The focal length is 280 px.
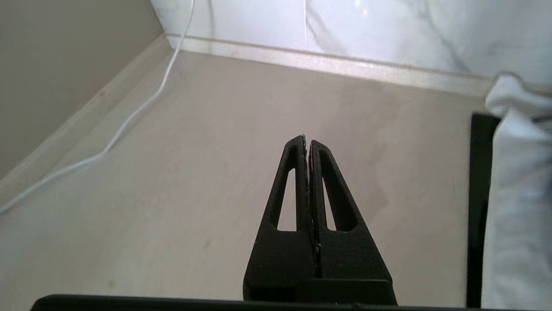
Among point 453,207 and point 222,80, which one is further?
point 222,80

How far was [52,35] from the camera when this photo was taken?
0.56 metres

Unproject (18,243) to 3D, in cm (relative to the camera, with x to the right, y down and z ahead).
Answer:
(-47.2, 15.4, 50.7)

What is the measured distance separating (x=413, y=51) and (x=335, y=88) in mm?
174

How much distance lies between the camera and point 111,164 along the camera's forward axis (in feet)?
1.92

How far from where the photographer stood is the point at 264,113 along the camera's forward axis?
0.61 metres

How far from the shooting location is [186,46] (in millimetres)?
806

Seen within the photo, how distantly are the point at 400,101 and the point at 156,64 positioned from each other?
646mm

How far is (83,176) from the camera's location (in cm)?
57.6

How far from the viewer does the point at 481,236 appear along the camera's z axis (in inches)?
16.21

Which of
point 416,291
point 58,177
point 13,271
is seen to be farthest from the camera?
point 58,177

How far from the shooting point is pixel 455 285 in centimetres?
37.7

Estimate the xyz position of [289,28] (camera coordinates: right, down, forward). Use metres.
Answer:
(0.029, -0.303, 0.648)

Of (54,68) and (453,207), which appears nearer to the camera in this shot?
(453,207)

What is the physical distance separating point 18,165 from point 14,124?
0.290 ft

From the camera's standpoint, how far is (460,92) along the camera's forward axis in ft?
1.95

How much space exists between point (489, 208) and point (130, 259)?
57.6cm

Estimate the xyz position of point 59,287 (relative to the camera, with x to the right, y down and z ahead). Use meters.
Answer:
(-0.352, 0.207, 0.449)

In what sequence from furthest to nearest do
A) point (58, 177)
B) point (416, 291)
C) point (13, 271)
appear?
point (58, 177), point (13, 271), point (416, 291)

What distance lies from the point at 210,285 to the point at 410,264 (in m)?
0.29

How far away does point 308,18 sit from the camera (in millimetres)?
613

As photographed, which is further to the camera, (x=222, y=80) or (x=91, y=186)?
(x=222, y=80)

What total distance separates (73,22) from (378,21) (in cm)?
63.5
